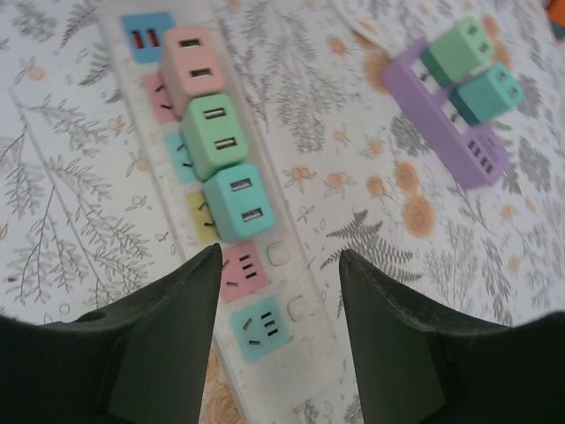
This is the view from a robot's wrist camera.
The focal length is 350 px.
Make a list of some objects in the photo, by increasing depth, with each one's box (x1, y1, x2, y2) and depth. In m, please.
teal block: [181, 94, 250, 181], 0.193 m
pink block: [159, 26, 226, 118], 0.193 m
teal block: [203, 163, 275, 242], 0.193 m
pink block: [143, 73, 176, 124], 0.229 m
teal block: [165, 132, 197, 184], 0.229 m
teal block: [230, 297, 290, 362], 0.234 m
pink block: [220, 241, 268, 304], 0.235 m
teal block: [421, 16, 494, 87], 0.292 m
teal block: [450, 63, 524, 125], 0.298 m
purple block holder: [380, 39, 509, 189], 0.341 m

